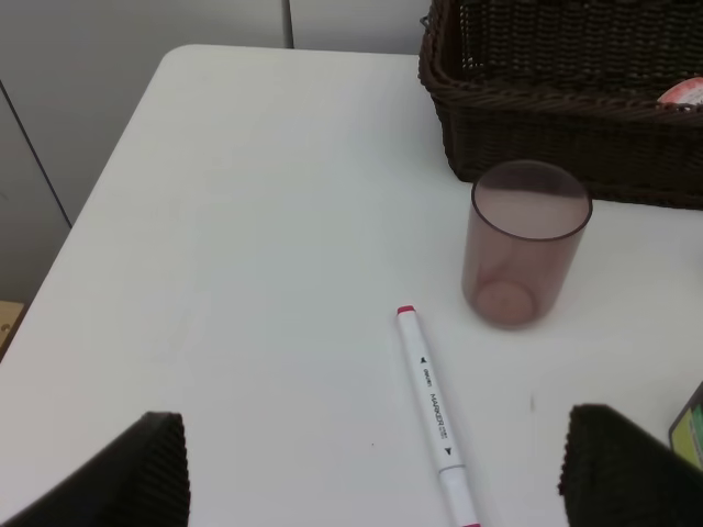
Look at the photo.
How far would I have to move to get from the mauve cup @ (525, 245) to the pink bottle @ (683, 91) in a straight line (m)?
Close to 0.246 metres.
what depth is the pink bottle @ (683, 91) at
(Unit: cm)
Roughly 49.5 centimetres from the viewpoint.
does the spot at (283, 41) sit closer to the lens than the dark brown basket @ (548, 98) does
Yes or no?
no
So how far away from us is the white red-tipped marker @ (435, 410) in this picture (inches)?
That's 14.1 inches.
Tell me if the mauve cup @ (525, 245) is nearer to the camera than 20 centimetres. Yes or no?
no
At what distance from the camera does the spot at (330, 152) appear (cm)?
It's 51.7 centimetres away.
